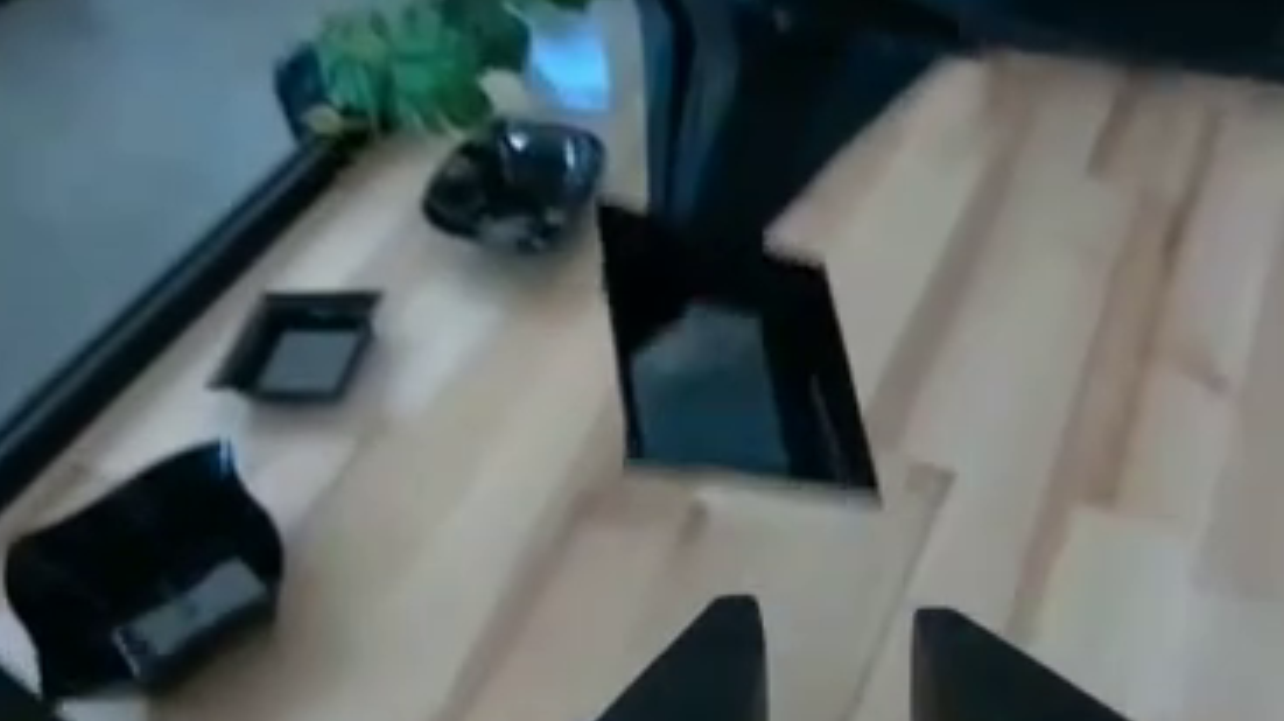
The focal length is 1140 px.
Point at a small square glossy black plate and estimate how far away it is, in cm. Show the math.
Pixel: (295, 355)
Opposite edges: (232, 346), (365, 346)
Span in pixels = 365 - 232 = 133 px
Physical span ≈ 5.9 cm
Distance from the camera = focal length × physical span / span in pixels = 1140 × 5.9 / 133 = 50.6 cm
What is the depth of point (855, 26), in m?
0.20
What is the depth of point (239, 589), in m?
0.41
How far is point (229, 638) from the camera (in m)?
0.40
